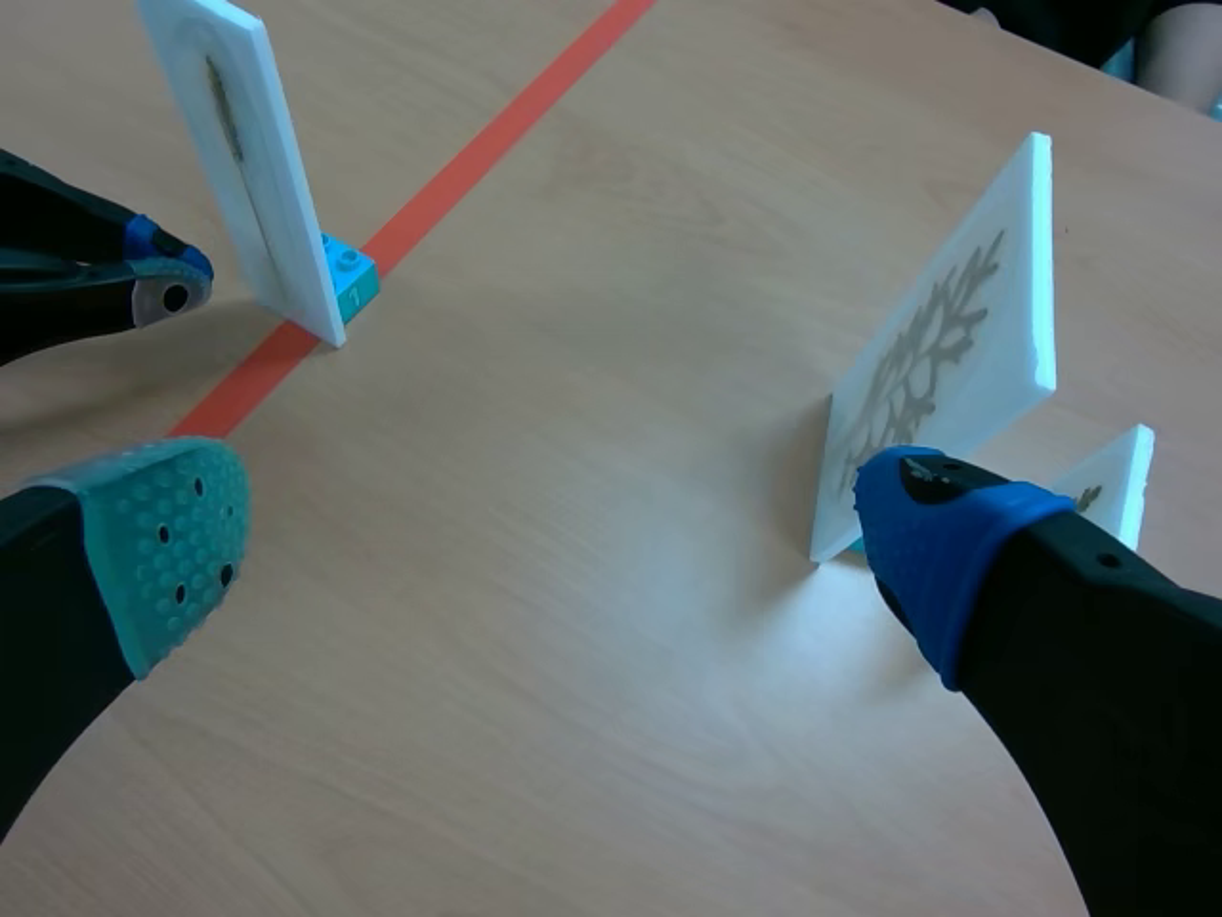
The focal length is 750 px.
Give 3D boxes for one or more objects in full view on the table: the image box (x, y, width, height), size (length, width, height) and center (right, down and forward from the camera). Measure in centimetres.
- white square panel: [811, 134, 245, 428]; [8.9, 0.9, 16.4]; [10.3, -1.9, 26.4] cm

